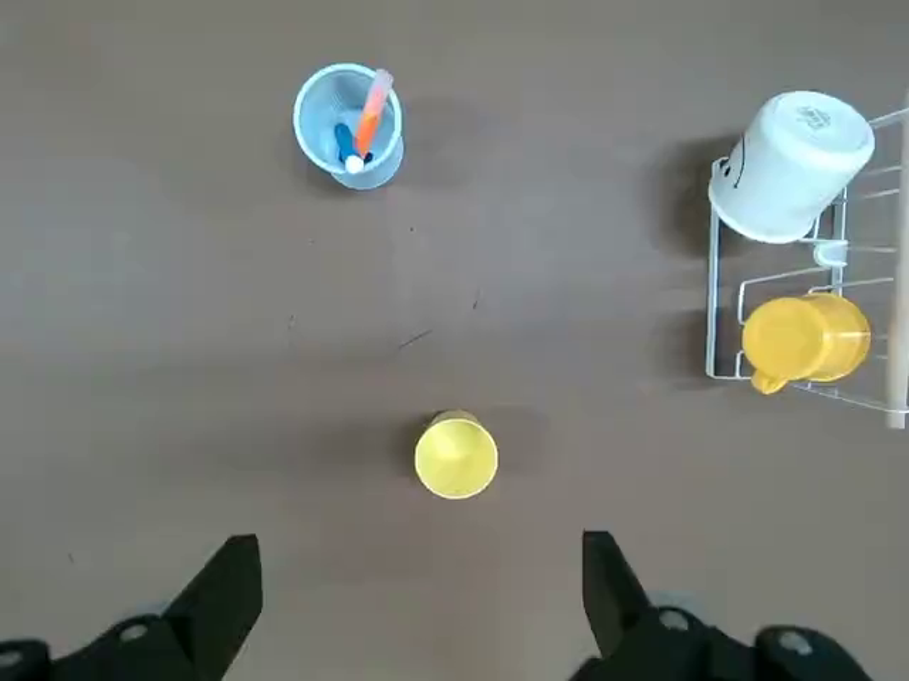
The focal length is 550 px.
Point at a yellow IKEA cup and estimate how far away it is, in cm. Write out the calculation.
Location: (455, 454)
Endpoints: (426, 427), (486, 487)
Apparent span = sqrt((486 - 426)^2 + (487 - 427)^2) = 85 px
True span ≈ 8.0 cm
Depth = focal length * true span / apparent span = 550 * 8.0 / 85 = 51.8 cm
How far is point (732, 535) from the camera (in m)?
0.60
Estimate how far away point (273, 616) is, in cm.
60.9
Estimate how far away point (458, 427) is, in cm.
53.4
